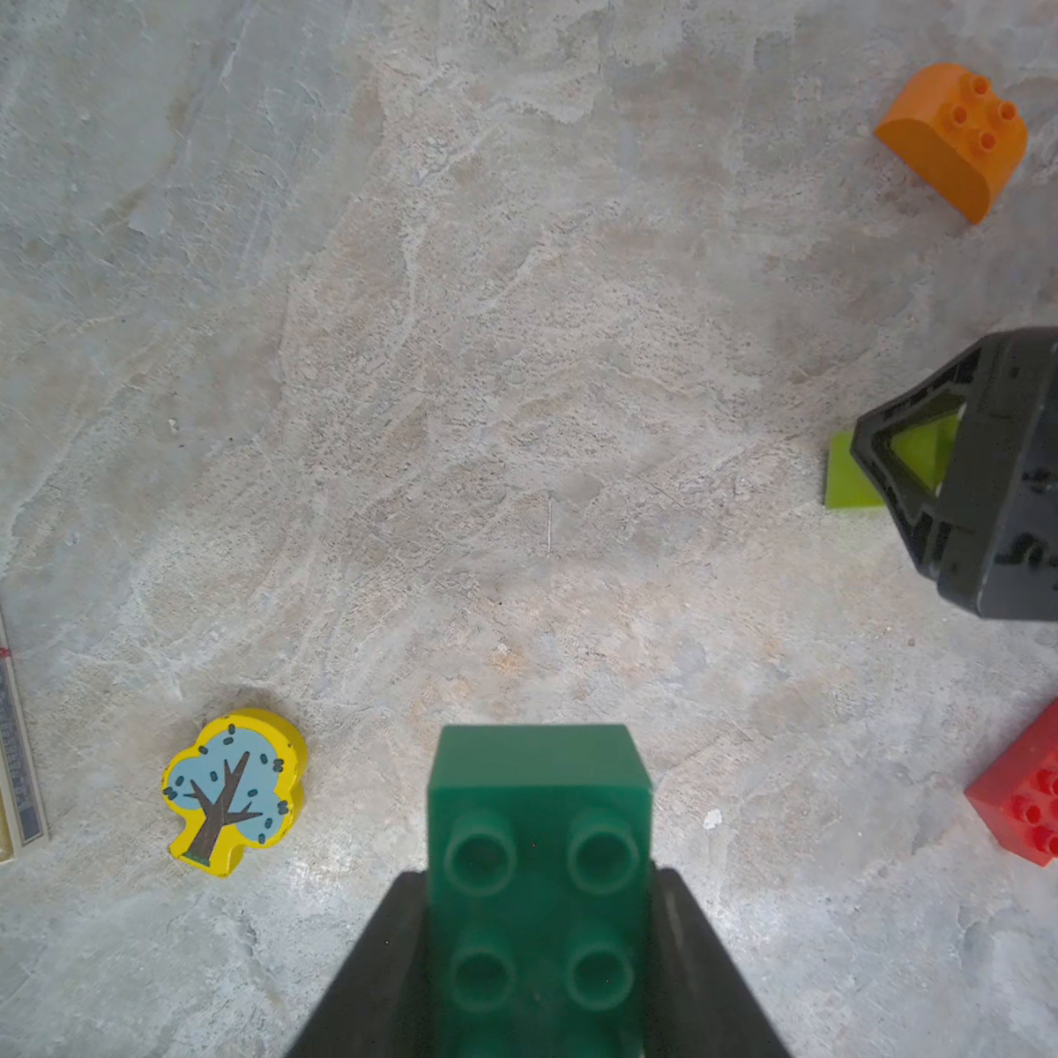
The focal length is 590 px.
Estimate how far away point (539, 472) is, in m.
0.244
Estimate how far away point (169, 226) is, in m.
0.229
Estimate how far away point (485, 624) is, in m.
0.239
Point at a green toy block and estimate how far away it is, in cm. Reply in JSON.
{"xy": [535, 795], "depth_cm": 7.8}
